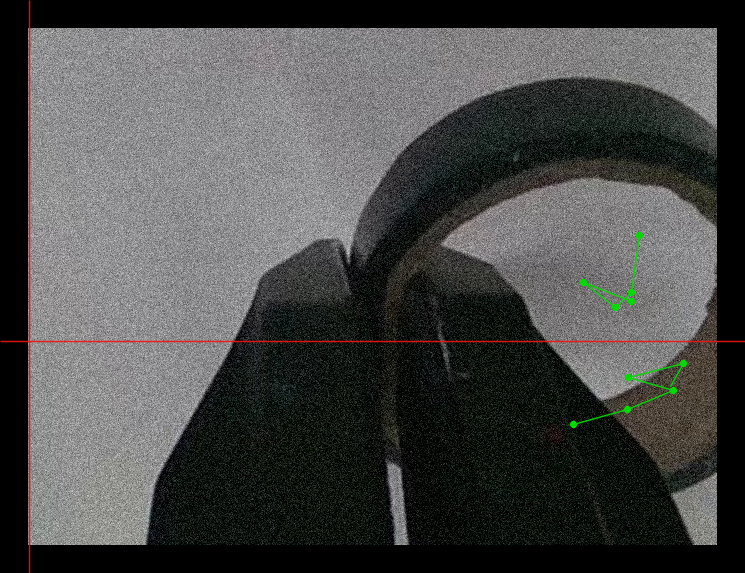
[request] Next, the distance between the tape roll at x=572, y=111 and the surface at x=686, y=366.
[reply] 3.0 centimeters
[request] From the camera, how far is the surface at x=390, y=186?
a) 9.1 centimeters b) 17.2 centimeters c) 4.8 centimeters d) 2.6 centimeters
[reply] a)
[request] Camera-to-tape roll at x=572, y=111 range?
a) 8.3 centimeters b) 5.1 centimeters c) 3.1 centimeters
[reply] a)
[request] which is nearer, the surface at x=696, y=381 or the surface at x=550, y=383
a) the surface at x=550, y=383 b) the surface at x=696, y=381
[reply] a)
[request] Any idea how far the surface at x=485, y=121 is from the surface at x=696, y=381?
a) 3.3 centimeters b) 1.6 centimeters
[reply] a)
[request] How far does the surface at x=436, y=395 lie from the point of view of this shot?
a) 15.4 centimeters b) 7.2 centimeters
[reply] b)
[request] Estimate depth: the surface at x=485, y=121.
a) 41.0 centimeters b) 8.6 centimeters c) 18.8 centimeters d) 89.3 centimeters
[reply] b)
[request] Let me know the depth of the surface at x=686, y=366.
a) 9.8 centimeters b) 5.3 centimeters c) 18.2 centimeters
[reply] a)
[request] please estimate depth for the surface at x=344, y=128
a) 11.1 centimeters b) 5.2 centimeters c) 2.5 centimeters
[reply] a)
